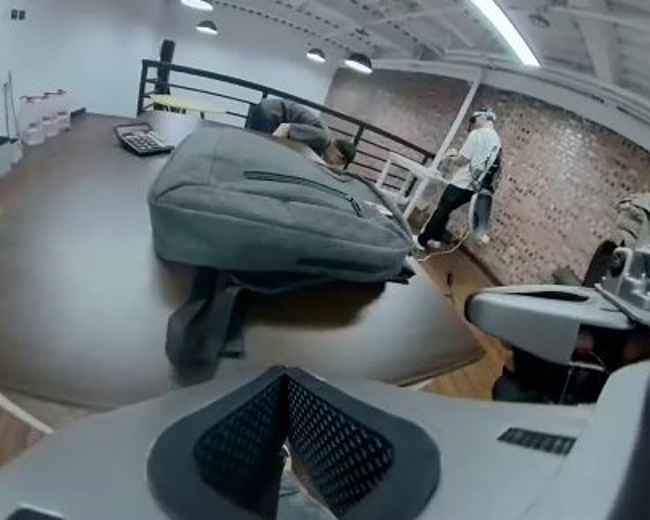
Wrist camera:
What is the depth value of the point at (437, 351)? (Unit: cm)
39.6 cm
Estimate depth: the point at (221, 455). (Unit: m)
0.061 m
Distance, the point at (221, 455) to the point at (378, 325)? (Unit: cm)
34.7 cm
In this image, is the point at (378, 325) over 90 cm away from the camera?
no
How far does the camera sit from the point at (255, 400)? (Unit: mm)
80 mm
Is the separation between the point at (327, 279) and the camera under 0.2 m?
no
